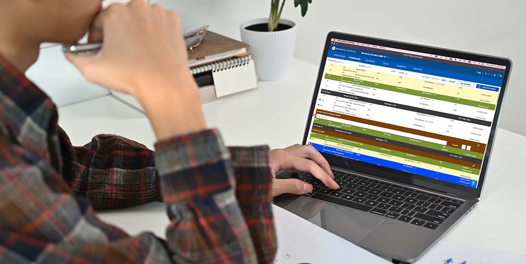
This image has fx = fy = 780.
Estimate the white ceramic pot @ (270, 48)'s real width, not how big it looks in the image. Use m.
Close to 0.14 meters.
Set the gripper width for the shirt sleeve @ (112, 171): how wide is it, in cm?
15 centimeters
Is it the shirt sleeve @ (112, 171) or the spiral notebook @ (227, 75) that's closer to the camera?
Pretty sure it's the shirt sleeve.
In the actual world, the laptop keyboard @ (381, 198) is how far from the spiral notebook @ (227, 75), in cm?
Estimated: 56 centimeters.
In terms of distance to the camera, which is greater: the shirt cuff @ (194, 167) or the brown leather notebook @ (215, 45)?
Looks like the brown leather notebook.
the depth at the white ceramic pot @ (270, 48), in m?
I'd estimate 1.69 meters.
